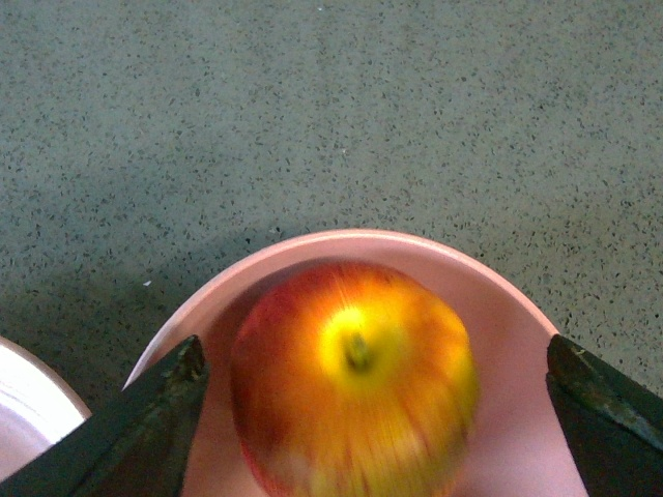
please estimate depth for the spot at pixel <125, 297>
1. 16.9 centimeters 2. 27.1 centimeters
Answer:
1. 16.9 centimeters
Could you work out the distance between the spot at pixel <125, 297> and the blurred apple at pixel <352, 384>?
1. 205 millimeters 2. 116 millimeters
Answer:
2. 116 millimeters
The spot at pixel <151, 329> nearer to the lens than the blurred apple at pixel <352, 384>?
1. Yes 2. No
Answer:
2. No
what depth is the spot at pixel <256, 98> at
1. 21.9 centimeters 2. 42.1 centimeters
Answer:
1. 21.9 centimeters
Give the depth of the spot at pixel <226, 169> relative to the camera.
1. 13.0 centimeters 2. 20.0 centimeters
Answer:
2. 20.0 centimeters
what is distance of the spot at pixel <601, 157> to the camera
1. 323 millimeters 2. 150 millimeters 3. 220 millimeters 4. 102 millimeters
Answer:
3. 220 millimeters
